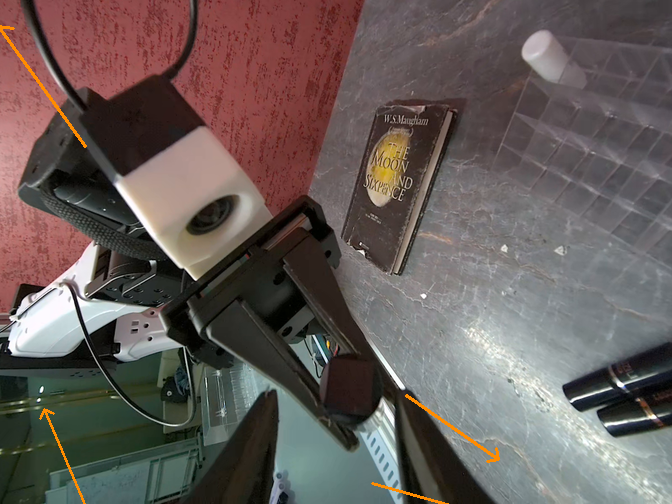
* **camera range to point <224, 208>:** 9.8cm
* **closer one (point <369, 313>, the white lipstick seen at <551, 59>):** The white lipstick seen at <551, 59>
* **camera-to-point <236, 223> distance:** 10.9cm
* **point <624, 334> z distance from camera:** 22.1cm
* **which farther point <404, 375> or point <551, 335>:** Point <404, 375>
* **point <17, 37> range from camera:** 40.5cm
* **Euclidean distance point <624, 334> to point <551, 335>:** 4.8cm
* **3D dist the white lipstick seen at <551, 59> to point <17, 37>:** 68.2cm
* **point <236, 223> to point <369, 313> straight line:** 38.0cm
